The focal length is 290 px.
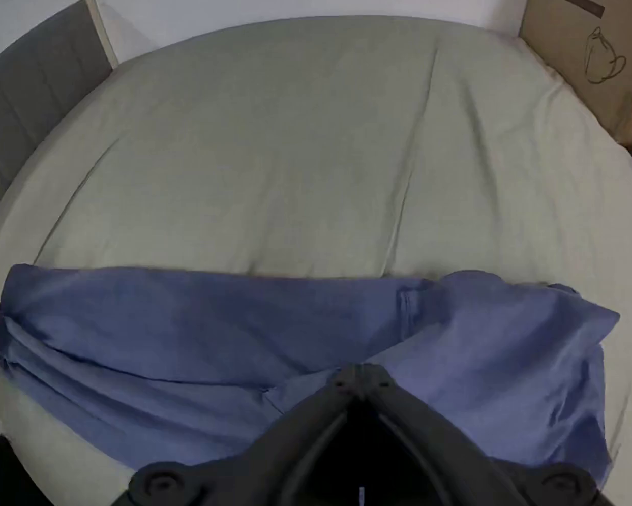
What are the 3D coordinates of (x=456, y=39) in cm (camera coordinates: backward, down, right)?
(-52.4, -53.3, 32.4)

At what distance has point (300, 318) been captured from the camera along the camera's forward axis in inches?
8.28

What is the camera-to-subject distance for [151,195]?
325 millimetres

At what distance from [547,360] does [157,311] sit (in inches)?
11.96

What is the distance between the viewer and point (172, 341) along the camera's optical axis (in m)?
0.219

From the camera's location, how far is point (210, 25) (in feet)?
2.509

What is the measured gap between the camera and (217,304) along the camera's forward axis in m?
0.230

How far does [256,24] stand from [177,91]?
46.9 centimetres

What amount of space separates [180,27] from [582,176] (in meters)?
1.224

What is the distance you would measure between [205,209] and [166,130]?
226 millimetres

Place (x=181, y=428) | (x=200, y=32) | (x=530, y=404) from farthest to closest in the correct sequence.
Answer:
(x=200, y=32) → (x=181, y=428) → (x=530, y=404)

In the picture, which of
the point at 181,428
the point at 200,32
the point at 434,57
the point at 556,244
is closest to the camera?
the point at 181,428

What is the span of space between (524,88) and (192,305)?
617 millimetres

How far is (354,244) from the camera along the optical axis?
249mm

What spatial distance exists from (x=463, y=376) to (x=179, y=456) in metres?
0.210

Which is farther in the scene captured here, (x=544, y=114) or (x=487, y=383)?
(x=544, y=114)

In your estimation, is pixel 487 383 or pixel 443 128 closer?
pixel 487 383

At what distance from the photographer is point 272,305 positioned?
221mm

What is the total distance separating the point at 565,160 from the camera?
0.897 feet

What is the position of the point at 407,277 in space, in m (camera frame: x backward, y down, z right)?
(-0.214, 0.019, 0.070)

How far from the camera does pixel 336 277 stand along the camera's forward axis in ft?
0.769

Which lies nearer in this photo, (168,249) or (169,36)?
(168,249)

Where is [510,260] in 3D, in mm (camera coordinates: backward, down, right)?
(-217, 7, 173)
